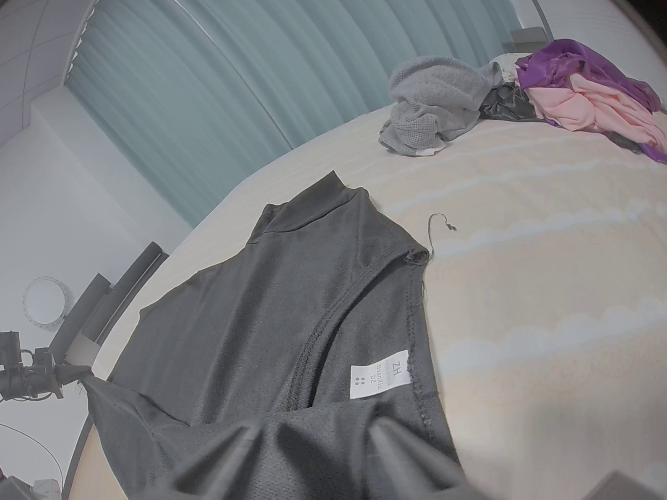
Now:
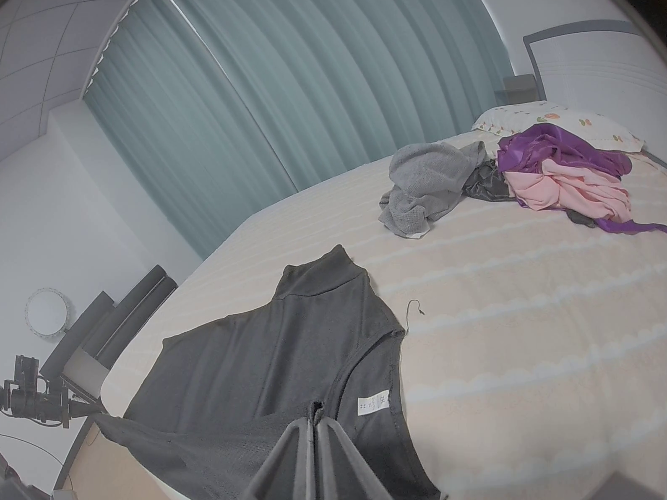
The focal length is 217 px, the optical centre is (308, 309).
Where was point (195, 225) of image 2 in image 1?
[188, 197]
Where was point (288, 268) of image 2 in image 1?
[268, 207]
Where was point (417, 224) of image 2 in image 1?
[428, 136]
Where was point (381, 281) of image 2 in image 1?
[386, 200]
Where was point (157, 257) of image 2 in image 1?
[152, 234]
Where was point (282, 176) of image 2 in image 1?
[277, 137]
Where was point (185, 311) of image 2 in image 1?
[166, 278]
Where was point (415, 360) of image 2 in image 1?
[452, 296]
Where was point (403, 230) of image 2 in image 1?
[412, 145]
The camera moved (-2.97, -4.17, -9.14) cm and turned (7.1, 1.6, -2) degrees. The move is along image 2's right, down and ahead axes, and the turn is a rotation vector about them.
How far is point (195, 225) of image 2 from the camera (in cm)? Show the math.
Match in image 1: (188, 197)
Lens distortion: too large to triangulate
Depth by eye ~ 215.3 cm
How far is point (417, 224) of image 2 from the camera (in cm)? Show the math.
Match in image 1: (428, 136)
Lens distortion: too large to triangulate
Depth by eye ~ 32.3 cm
